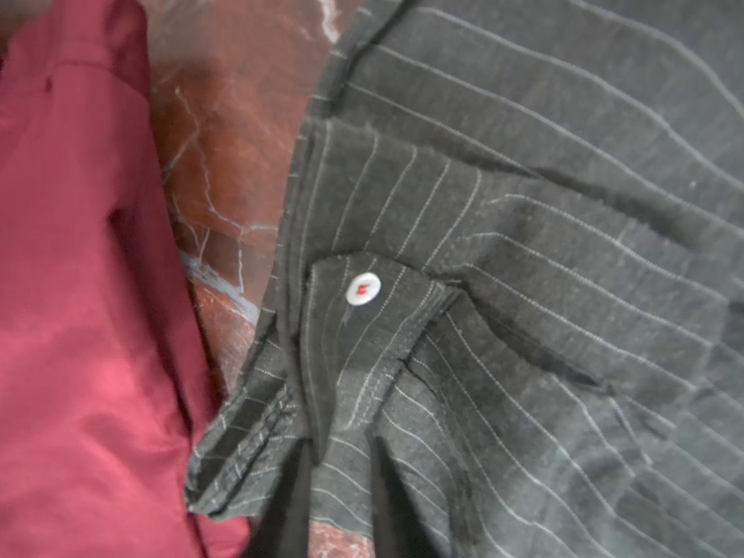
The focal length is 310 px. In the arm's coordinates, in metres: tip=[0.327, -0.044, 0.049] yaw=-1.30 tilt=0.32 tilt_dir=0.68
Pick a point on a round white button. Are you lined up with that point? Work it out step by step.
Round white button: pixel (363, 289)
Spot straight below the gripper: (350, 391)
Error right in the image ≈ 0.006 m
Error up in the image ≈ 0.043 m
Image right, in the arm's axes = (cos(yaw), sin(yaw)) = (cos(-1.30), sin(-1.30)) = (0.267, -0.964)
Image up, in the arm's axes = (-sin(yaw), cos(yaw)) = (0.964, 0.267)
Move = error right × image right + error up × image up = 0.006 × (0.267, -0.964) + 0.043 × (0.964, 0.267) = (0.043, 0.006) m
Goal = tip + move = (0.327, -0.044) + (0.043, 0.006) = (0.370, -0.038) m
Length of the move = √(0.043² + 0.006²) = 0.043 m
Lined up (within 0.02 m)? 0.043 ≥ 0.02, so no
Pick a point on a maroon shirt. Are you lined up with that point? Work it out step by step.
Maroon shirt: pixel (50, 351)
Spot straight below the gripper: (350, 391)
Error right in the image ≈ -0.098 m
Error up in the image ≈ 0.025 m
Image right, in the arm's axes = (cos(yaw), sin(yaw)) = (cos(-1.30), sin(-1.30)) = (0.267, -0.964)
Image up, in the arm's axes = (-sin(yaw), cos(yaw)) = (0.964, 0.267)
Move = error right × image right + error up × image up = -0.098 × (0.267, -0.964) + 0.025 × (0.964, 0.267) = (-0.002, 0.101) m
Goal = tip + move = (0.327, -0.044) + (-0.002, 0.101) = (0.325, 0.057) m
Length of the move = √((-0.002)² + 0.101²) = 0.101 m
Lined up (within 0.02 m)? 0.101 ≥ 0.02, so no
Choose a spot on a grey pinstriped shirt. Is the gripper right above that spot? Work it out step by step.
Grey pinstriped shirt: pixel (543, 154)
Spot straight below the gripper: (350, 391)
Error right in the image ≈ 0.063 m
Error up in the image ≈ 0.086 m
Image right, in the arm's axes = (cos(yaw), sin(yaw)) = (cos(-1.30), sin(-1.30)) = (0.267, -0.964)
Image up, in the arm's axes = (-sin(yaw), cos(yaw)) = (0.964, 0.267)
Move = error right × image right + error up × image up = 0.063 × (0.267, -0.964) + 0.086 × (0.964, 0.267) = (0.100, -0.038) m
Goal = tip + move = (0.327, -0.044) + (0.100, -0.038) = (0.427, -0.082) m
Length of the move = √(0.100² + (-0.038)²) = 0.107 m
Lined up (within 0.02 m)? 0.107 ≥ 0.02, so no
